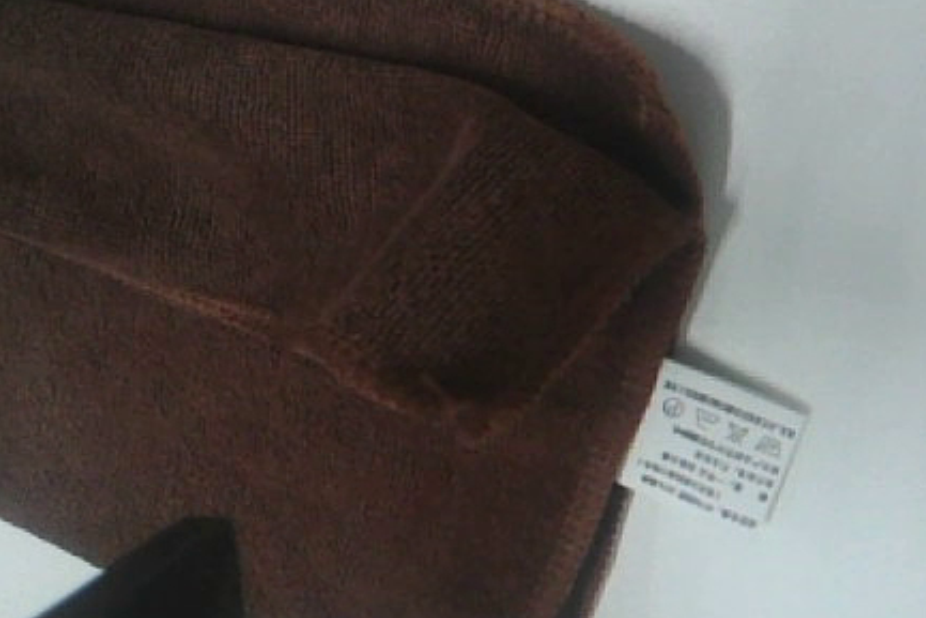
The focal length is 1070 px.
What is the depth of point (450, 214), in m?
0.191
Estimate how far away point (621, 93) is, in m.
0.184
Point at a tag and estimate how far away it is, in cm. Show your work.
Position in the image: (713, 445)
Edges: (642, 421), (784, 474)
Size in the image = sqrt((784 - 642)^2 + (474 - 421)^2) = 152 px
Actual size ≈ 2.8 cm
Distance = focal length * actual size / size in the image = 1070 * 2.8 / 152 = 19.7 cm
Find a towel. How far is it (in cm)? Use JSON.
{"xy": [315, 212], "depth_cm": 20.4}
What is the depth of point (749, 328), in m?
0.192
